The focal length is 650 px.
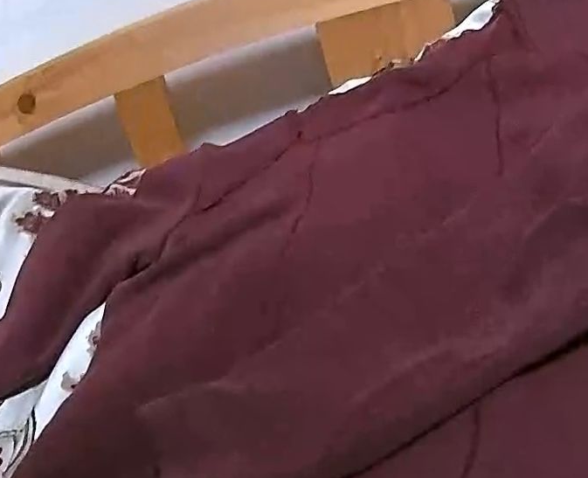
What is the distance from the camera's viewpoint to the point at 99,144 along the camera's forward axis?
600mm

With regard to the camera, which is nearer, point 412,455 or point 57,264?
point 412,455

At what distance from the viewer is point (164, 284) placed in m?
0.385

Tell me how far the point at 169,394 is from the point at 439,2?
1.311 feet

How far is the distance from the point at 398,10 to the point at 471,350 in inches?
14.65

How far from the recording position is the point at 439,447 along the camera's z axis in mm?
223

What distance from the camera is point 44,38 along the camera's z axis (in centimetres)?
61.1

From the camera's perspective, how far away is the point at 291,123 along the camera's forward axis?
0.519 meters

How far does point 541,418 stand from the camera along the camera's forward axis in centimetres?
20.9

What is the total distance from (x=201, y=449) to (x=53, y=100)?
40.9 cm

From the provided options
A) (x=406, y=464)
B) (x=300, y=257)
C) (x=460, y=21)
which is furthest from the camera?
(x=460, y=21)

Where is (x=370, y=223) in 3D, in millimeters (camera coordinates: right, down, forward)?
(40, -8, 347)

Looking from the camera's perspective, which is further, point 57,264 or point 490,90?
point 57,264

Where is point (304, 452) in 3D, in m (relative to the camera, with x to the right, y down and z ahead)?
(0.003, 0.084, 0.250)

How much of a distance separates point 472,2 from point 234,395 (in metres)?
0.409

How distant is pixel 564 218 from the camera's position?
271 mm

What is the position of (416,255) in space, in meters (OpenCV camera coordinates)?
(0.059, 0.008, 0.312)

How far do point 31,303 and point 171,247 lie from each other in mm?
111

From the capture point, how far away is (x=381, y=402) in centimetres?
25.3

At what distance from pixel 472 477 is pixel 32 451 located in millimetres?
220

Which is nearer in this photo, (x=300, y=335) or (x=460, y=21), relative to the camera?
(x=300, y=335)

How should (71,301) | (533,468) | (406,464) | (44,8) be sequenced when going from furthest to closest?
1. (44,8)
2. (71,301)
3. (406,464)
4. (533,468)

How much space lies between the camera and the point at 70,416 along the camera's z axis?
12.48 inches
